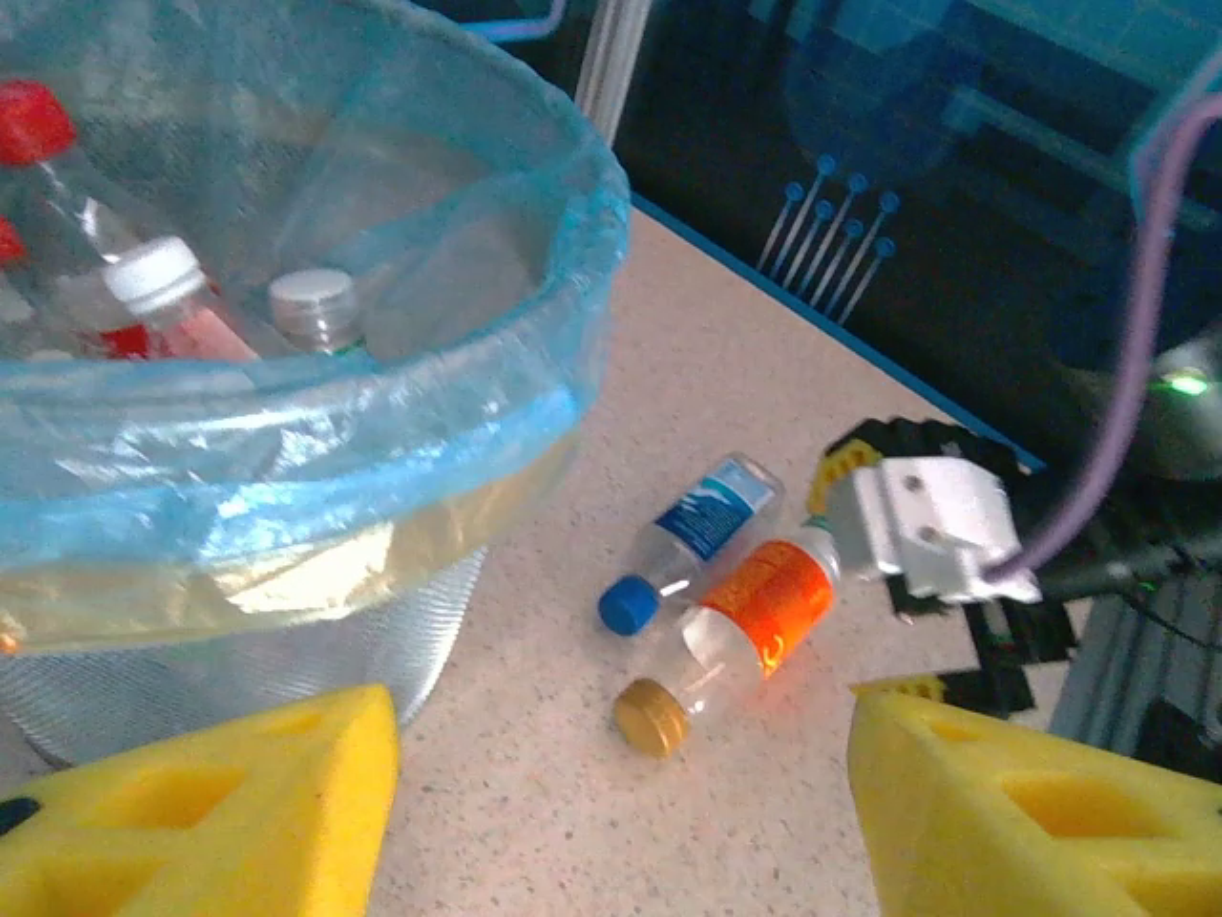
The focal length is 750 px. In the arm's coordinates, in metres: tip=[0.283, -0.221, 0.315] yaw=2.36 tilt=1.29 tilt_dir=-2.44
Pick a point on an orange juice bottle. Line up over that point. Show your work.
Orange juice bottle: pixel (749, 621)
Spot straight below the gripper: below the picture
Offset right in the picture ≈ 0.139 m
Offset up in the picture ≈ 0.193 m
Picture right, in the arm's axes = (cos(yaw), sin(yaw)) = (cos(2.36), sin(2.36)) = (-0.710, 0.704)
Picture up, in the arm's axes = (-sin(yaw), cos(yaw)) = (-0.704, -0.710)
Move = offset right × picture right + offset up × picture up = 0.139 × (-0.710, 0.704) + 0.193 × (-0.704, -0.710) = (-0.235, -0.039) m
Target = tip + move = (0.283, -0.221) + (-0.235, -0.039) = (0.048, -0.260) m
Length of the move = √((-0.235)² + (-0.039)²) = 0.238 m
Already lined up (within 0.02 m)? 0.238 ≥ 0.02, so no
